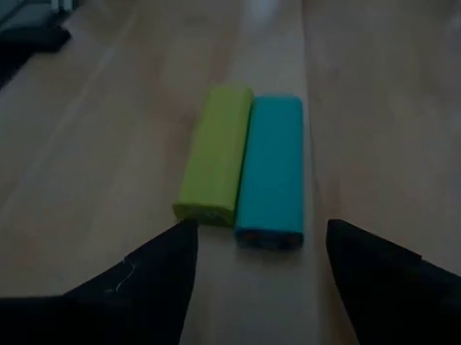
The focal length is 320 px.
> Tell me the sideways distance I'd have to cover to line up with the lime yellow-green block at (205,202). Give it in inches.
0.8 inches to the left to line up with the lime yellow-green block at (205,202).
> What's the along-axis gap between the gripper tips and the lime yellow-green block at (205,202)? Give it in inches.
0.5 inches.
